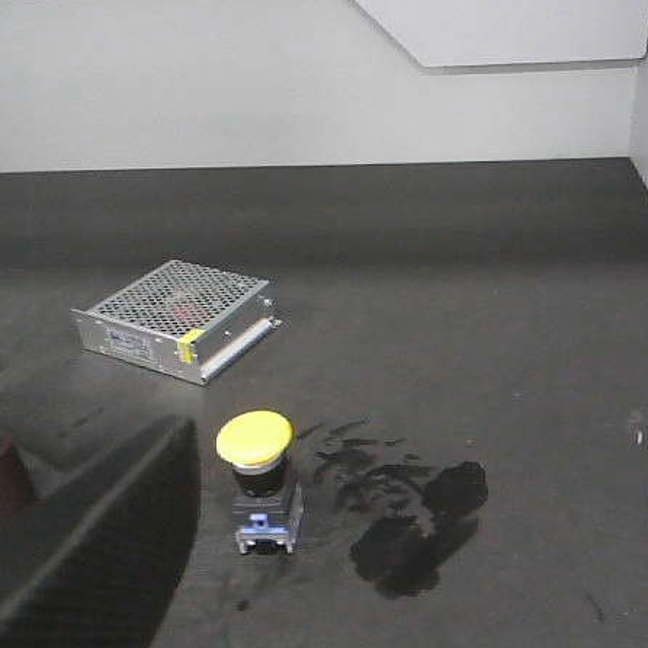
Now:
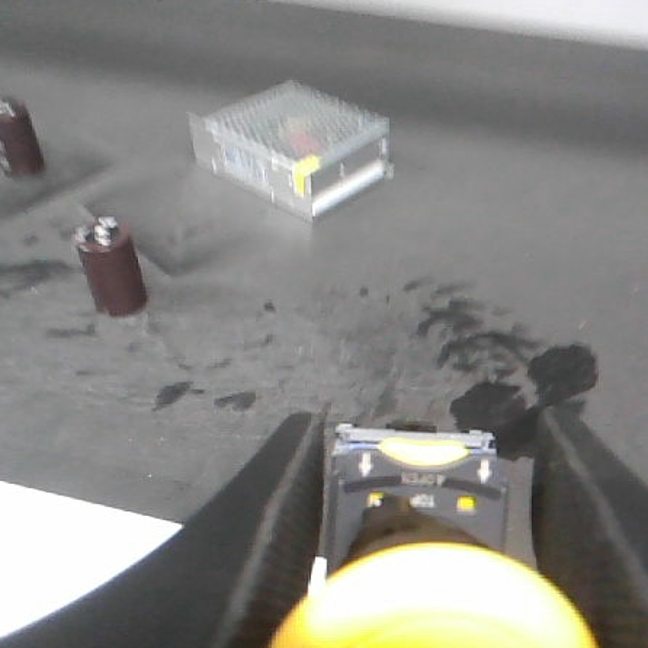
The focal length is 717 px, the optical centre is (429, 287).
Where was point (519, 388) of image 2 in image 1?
[415, 518]
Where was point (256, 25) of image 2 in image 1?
[139, 199]
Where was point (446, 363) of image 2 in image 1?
[344, 507]
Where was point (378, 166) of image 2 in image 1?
[265, 318]
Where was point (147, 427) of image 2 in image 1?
hidden
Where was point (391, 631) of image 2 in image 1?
out of view
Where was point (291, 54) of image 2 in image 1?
[174, 222]
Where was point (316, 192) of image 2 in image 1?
[203, 359]
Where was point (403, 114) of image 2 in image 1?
[287, 263]
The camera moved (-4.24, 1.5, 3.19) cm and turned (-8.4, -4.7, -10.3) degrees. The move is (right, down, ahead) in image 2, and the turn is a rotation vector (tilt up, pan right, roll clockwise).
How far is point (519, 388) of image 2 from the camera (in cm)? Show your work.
Same point in image 1: (415, 518)
Lens distortion: small
Corrected for the turn = (415, 518) rotated by (8.4, 4.7, 10.3) degrees = (443, 406)
Shift in x = 443 - 519 = -76 px
Pixels from centre = 443 - 429 = 14 px
Depth = (focal length · move right - pixels from centre · move ahead) / shift = (717 · (-4.24) - 14 · 3.19) / (-76) = (-3040.08 - 44.66) / (-76) = -3084.74 / (-76) = 40.6 cm
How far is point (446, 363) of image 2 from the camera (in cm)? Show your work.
Same point in image 1: (344, 507)
Lens distortion: small
Corrected for the turn = (344, 507) rotated by (8.4, 4.7, 10.3) degrees = (378, 383)
Shift in x = 378 - 446 = -68 px
Pixels from centre = 378 - 429 = -51 px
Depth = (focal length · move right - pixels from centre · move ahead) / shift = (717 · (-4.24) - (-51) · 3.19) / (-68) = (-3040.08 - (-162.69)) / (-68) = -2877.39 / (-68) = 42.3 cm
